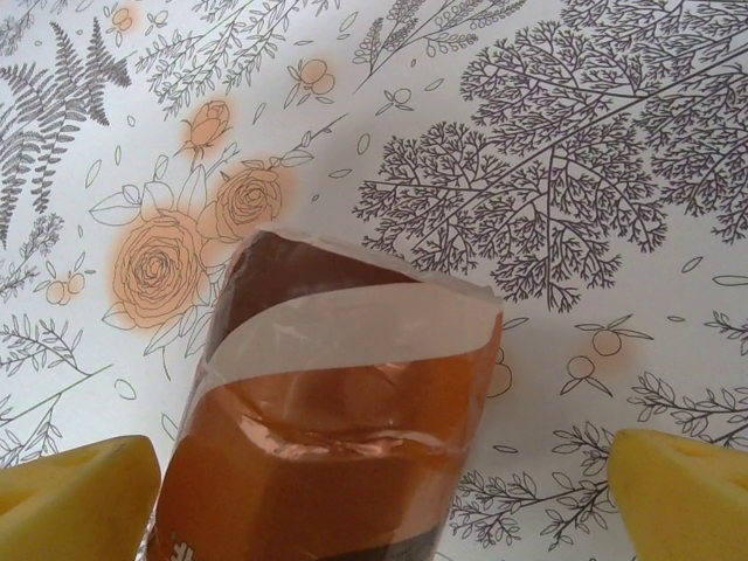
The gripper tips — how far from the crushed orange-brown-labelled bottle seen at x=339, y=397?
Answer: 1.2in
